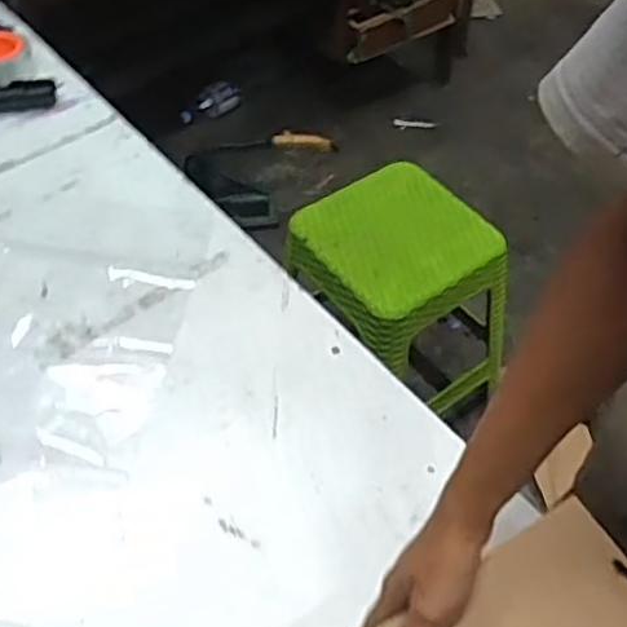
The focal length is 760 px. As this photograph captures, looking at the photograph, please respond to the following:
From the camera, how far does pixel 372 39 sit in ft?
6.486

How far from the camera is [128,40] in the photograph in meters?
1.813

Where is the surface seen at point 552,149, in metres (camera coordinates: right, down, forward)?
(0.630, -0.433, 1.927)

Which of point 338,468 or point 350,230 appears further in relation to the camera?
point 350,230

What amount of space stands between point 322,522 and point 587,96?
0.518 m

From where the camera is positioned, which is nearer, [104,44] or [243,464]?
[243,464]

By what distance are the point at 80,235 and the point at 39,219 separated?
71 mm

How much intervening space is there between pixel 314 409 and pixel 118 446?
0.205 meters

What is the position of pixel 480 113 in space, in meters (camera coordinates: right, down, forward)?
(0.495, -0.596, 2.172)

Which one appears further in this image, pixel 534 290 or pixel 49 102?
pixel 534 290

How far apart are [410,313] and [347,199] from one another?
0.273 m

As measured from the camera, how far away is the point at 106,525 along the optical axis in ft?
2.525

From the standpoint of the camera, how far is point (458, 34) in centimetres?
257.5

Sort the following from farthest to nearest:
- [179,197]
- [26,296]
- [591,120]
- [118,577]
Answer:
1. [179,197]
2. [26,296]
3. [118,577]
4. [591,120]

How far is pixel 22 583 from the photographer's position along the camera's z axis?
2.451 ft

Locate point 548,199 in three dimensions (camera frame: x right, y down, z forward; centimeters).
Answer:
(59.3, -28.8, 185.8)

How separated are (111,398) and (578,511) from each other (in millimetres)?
491

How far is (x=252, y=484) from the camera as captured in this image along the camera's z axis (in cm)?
79.6

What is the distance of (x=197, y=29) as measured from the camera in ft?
6.228

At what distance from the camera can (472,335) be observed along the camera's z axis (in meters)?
1.736

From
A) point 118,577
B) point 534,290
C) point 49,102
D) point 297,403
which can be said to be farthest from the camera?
point 534,290

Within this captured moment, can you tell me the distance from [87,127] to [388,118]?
121.9cm

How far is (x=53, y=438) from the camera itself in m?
0.832
